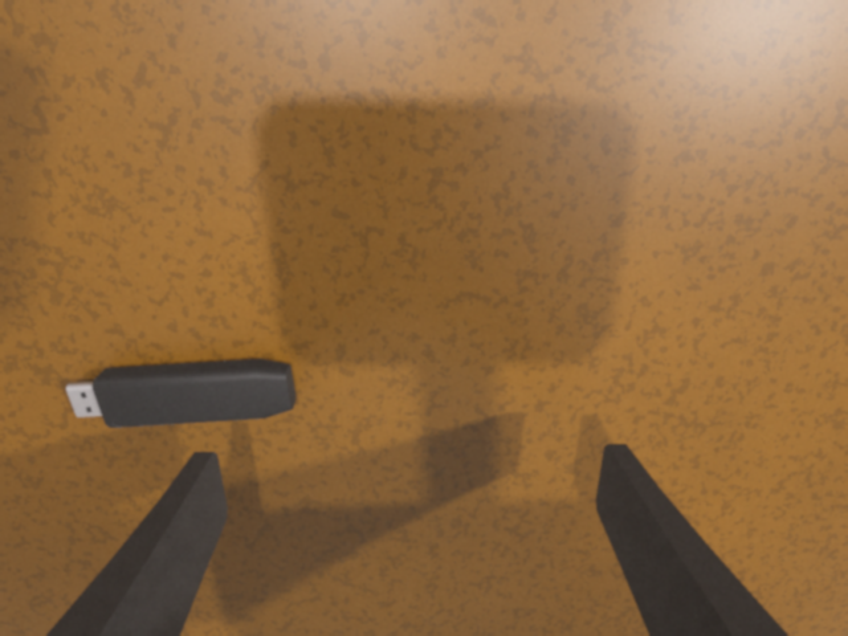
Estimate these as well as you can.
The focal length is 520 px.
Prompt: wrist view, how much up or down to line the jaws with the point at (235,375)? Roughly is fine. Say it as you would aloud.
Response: two centimetres up

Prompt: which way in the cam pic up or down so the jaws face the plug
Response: up

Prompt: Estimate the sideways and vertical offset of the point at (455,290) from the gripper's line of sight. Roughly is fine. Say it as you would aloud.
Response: one centimetre to the right; three centimetres up

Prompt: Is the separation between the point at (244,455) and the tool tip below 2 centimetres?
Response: no

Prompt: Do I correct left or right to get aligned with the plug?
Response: left

